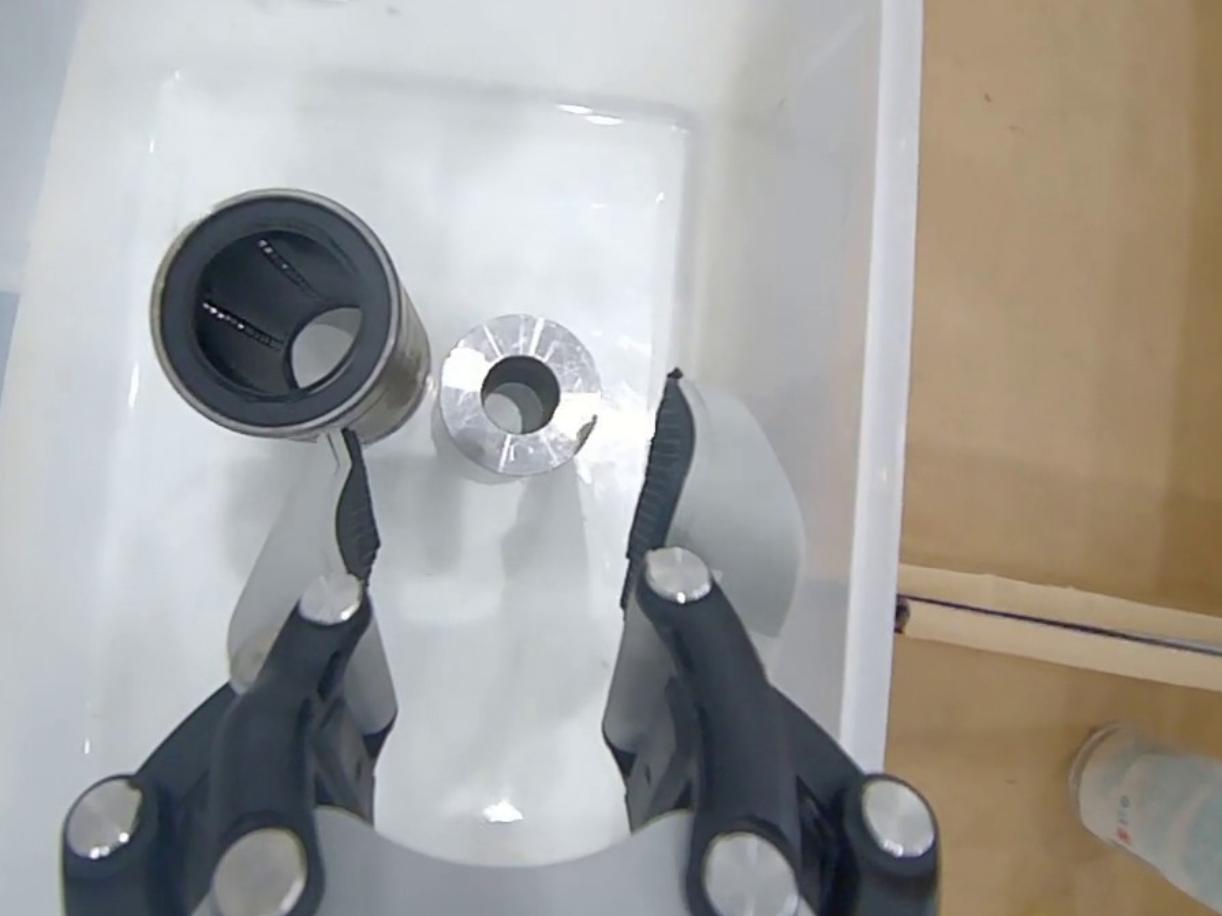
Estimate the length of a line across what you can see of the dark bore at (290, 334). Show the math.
Physical span ≈ 5.2 cm
Edges: (286, 439), (296, 191)
Apparent span = √((296 − 286)² + (439 − 191)²) = 248 px
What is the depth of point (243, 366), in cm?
15.3
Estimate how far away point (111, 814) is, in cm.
6.6
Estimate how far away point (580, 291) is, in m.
0.21
